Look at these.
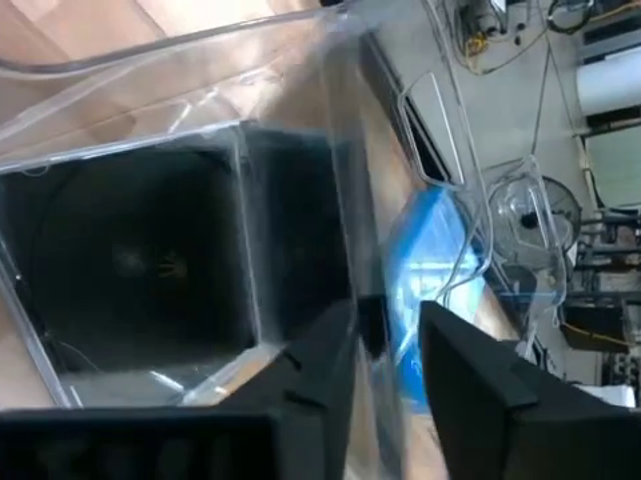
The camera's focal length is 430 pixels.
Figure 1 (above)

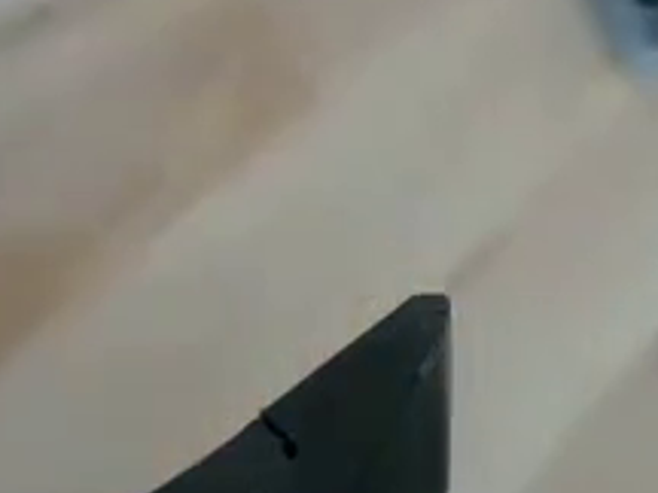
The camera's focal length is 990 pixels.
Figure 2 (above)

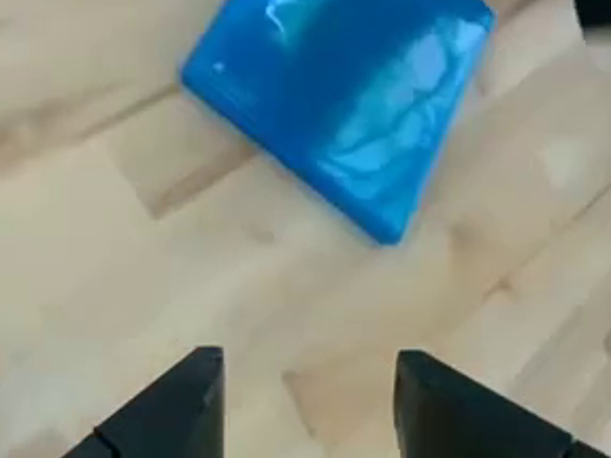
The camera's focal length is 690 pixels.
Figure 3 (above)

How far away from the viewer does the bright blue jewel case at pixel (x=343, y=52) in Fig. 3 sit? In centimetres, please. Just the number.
37.2
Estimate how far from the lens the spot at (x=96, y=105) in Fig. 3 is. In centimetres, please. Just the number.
29.1
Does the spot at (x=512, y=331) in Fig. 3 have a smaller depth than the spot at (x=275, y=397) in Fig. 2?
no
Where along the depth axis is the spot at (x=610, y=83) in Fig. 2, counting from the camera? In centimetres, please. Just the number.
21.5
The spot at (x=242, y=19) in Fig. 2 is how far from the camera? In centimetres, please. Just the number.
17.9
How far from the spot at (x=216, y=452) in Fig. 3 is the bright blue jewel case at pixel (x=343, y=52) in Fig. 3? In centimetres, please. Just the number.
30.8
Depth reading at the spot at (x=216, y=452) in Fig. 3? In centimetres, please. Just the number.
9.1
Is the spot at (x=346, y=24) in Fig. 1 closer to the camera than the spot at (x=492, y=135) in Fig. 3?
yes
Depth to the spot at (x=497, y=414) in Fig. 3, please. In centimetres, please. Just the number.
8.2
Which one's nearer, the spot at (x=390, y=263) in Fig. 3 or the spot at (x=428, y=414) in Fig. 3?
spot at (x=428, y=414) in Fig. 3
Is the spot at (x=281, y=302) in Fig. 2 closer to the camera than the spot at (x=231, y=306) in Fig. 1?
yes
